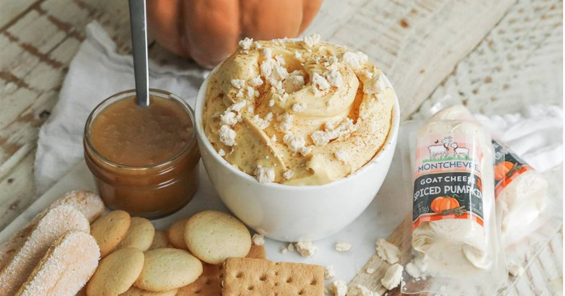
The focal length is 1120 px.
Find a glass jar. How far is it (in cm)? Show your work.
Location: (149, 177)
Opposite edges: (85, 128), (190, 199)
Apparent span = sqrt((190 - 85)^2 + (199 - 128)^2) = 127 px
Actual span ≈ 8.2 cm
Depth = focal length * actual span / apparent span = 1120 * 8.2 / 127 = 72.3 cm
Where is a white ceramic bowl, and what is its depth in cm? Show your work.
Location: (294, 200)
Opposite edges: (213, 183), (374, 197)
Apparent span = sqrt((374 - 213)^2 + (197 - 183)^2) = 162 px
Actual span ≈ 9.9 cm
Depth = focal length * actual span / apparent span = 1120 * 9.9 / 162 = 68.4 cm
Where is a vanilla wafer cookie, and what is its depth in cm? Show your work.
Location: (110, 230)
Opposite edges: (100, 256), (123, 211)
Apparent span = sqrt((123 - 100)^2 + (256 - 211)^2) = 51 px
Actual span ≈ 3.2 cm
Depth = focal length * actual span / apparent span = 1120 * 3.2 / 51 = 70.3 cm
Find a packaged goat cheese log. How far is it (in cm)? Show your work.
Location: (511, 186)
Opposite edges: (460, 105), (536, 229)
Apparent span = sqrt((536 - 460)^2 + (229 - 105)^2) = 145 px
Actual span ≈ 9.6 cm
Depth = focal length * actual span / apparent span = 1120 * 9.6 / 145 = 74.2 cm
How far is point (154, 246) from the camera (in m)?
0.722
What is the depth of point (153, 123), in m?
0.732
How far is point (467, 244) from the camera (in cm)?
69.7
